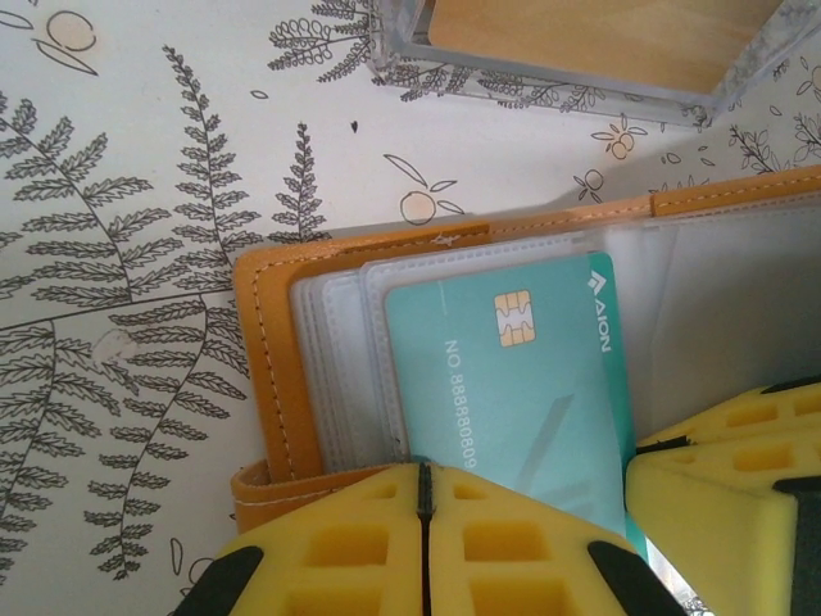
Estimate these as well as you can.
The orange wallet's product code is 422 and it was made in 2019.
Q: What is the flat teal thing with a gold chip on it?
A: a bank-style chip card
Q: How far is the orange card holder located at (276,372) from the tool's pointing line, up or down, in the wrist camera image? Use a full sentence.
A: From the hand camera's perspective, the orange card holder located at (276,372) is offset from the gripper centerline by 1.8 cm up.
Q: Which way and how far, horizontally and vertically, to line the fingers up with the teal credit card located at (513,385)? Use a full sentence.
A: The alignment correction needed for the teal credit card located at (513,385) in the gripper's own frame is 1.9 cm right and 1.1 cm up.
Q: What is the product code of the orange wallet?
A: 422
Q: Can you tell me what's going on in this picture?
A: Yellow gripper fingers are positioned over an open orange wallet with clear sleeves and a chip card, lying on a surface printed with ferns and fruit.
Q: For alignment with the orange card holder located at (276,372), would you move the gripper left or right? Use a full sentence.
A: Measured against the claw, the orange card holder located at (276,372) lies left.
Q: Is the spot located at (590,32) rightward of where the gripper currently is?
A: yes
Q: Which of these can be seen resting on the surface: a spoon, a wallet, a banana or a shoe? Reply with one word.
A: wallet
